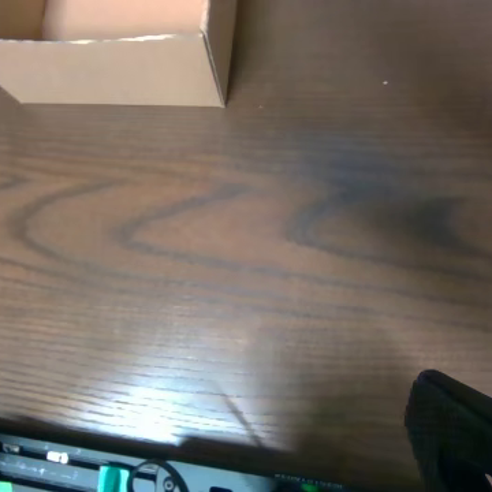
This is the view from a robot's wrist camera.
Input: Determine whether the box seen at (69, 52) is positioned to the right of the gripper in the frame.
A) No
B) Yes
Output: A)
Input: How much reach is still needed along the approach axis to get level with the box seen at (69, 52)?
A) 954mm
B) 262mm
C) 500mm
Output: B)
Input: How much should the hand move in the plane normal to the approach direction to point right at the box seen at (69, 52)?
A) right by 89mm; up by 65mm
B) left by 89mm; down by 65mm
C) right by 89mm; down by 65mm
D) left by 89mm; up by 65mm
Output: D)
